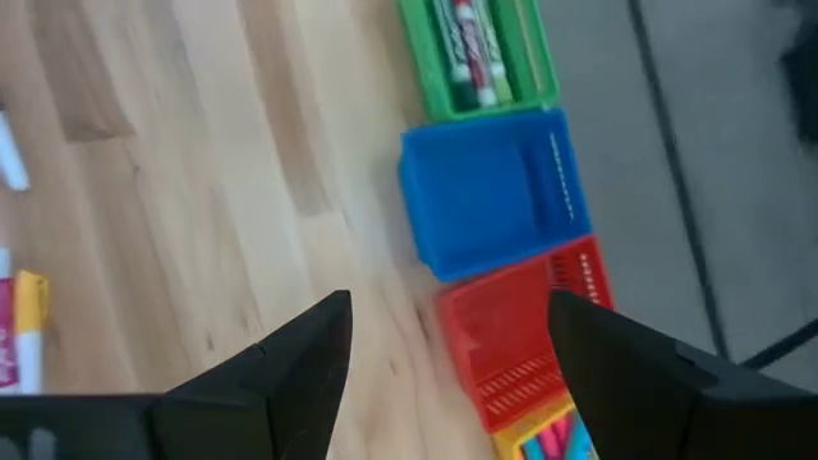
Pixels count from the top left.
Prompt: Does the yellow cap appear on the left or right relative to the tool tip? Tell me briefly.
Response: Left, no doubt.

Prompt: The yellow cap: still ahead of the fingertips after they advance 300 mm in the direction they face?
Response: nope

